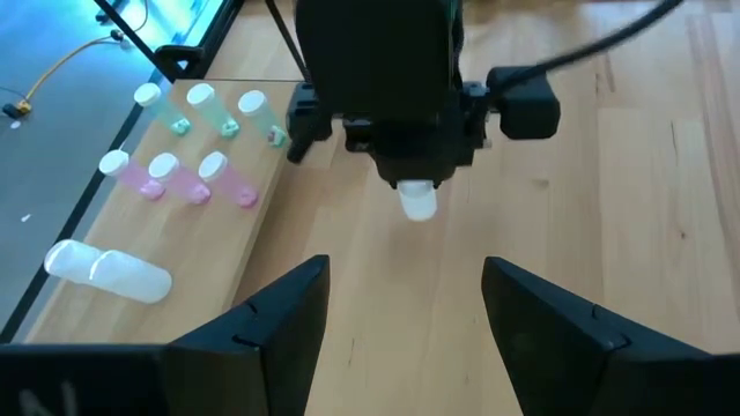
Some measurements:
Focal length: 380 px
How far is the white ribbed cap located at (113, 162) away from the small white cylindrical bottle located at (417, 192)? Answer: roughly 29.0 centimeters
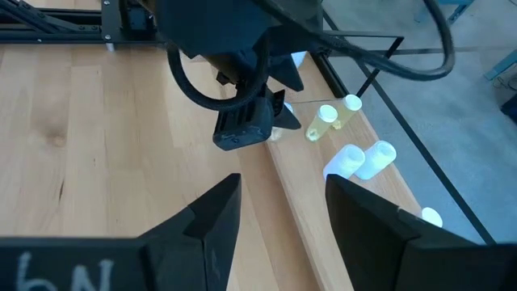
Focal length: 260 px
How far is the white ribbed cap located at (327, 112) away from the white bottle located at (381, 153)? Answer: roughly 9.0 centimeters
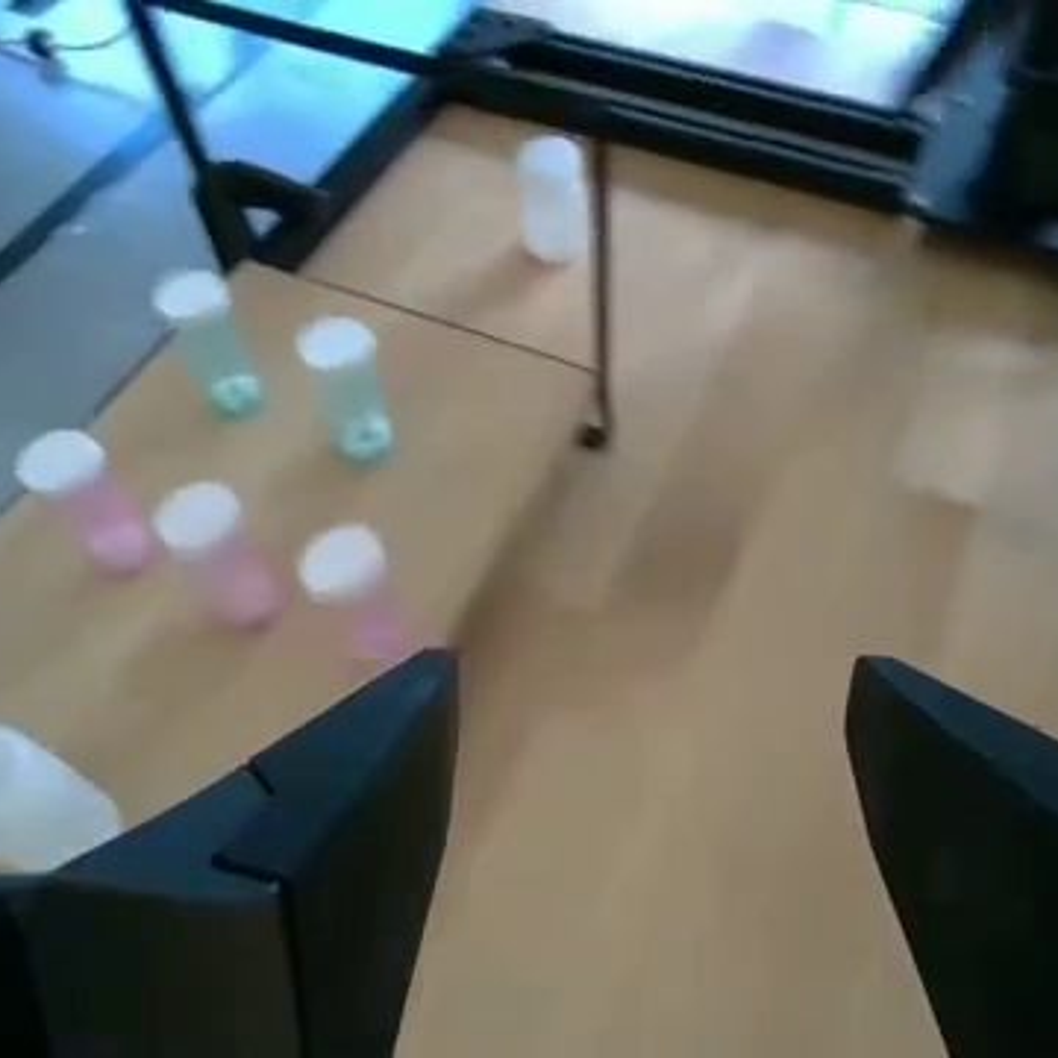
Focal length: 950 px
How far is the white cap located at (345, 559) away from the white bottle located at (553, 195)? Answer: roughly 28.4 centimeters
